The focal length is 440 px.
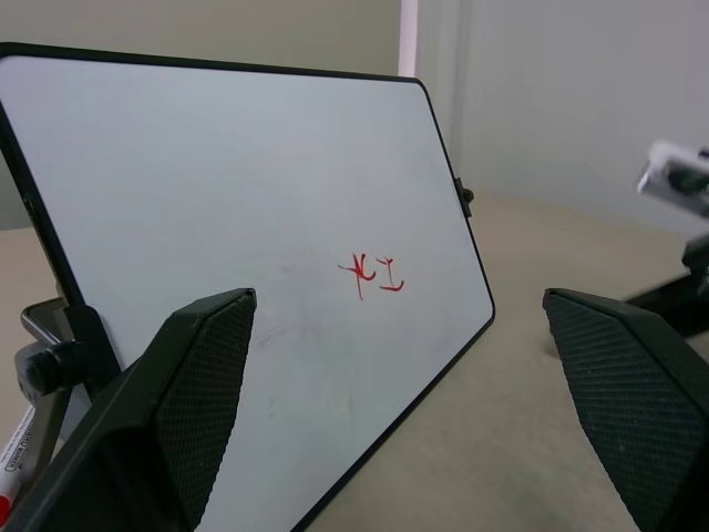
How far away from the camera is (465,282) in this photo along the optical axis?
0.339 m

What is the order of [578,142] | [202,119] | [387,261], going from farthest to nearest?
[578,142]
[387,261]
[202,119]

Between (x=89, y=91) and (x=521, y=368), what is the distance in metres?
0.290

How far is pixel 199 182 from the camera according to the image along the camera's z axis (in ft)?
0.585

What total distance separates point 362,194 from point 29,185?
0.165 m

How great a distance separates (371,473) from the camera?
0.214 meters

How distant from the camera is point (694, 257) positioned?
8.97 inches

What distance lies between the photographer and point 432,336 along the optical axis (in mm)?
286

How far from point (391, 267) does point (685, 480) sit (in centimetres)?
20.9

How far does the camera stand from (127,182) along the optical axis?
0.156 meters

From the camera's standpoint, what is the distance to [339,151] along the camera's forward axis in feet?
0.824

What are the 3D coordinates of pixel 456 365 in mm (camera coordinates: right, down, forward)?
(71, 67, 302)

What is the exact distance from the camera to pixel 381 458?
0.732 ft

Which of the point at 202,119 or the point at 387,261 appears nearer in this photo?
the point at 202,119

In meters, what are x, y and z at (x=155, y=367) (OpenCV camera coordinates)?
(-0.030, 0.015, 0.065)

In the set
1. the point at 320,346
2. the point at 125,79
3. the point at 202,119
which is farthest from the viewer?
the point at 320,346

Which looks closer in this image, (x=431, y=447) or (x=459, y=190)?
(x=431, y=447)

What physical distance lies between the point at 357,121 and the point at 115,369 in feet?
0.645

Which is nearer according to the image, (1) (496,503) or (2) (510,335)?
(1) (496,503)

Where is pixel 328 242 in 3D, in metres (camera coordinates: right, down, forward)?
(-0.014, -0.013, 0.228)

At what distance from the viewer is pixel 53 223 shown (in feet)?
0.451

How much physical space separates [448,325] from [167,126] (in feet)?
0.708

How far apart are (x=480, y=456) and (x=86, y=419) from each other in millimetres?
212
